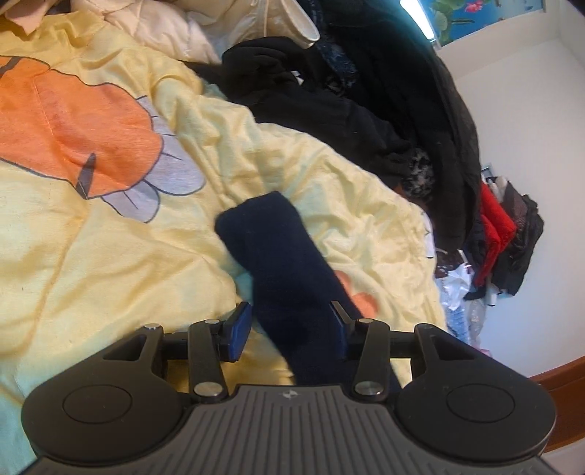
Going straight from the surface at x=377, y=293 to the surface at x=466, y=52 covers 255.2 centimeters.
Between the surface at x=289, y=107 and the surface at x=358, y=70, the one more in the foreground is the surface at x=289, y=107.
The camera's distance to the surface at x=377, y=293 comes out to 23.4 centimeters.
